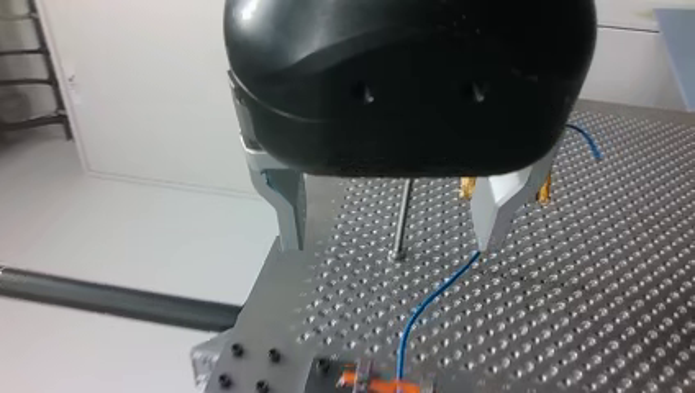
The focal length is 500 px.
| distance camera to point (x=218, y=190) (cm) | 181.4 |
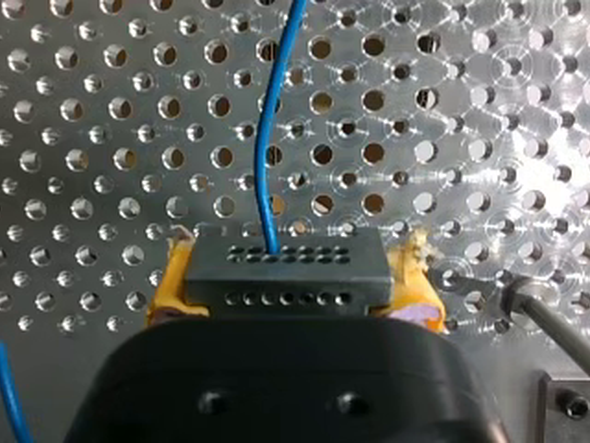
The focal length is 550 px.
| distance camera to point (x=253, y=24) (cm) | 21.2 |
